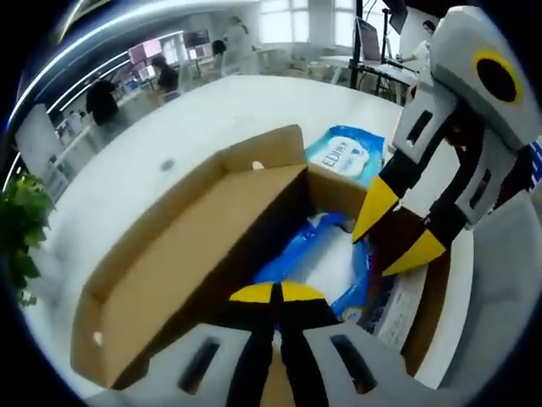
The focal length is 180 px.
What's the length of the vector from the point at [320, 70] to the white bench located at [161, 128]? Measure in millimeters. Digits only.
2306
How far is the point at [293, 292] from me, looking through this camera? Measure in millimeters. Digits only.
88
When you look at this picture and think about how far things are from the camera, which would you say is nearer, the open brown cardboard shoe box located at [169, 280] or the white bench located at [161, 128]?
open brown cardboard shoe box
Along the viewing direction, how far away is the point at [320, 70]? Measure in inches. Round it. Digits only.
75
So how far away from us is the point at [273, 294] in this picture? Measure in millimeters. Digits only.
92
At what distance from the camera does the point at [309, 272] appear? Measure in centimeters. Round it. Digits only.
16
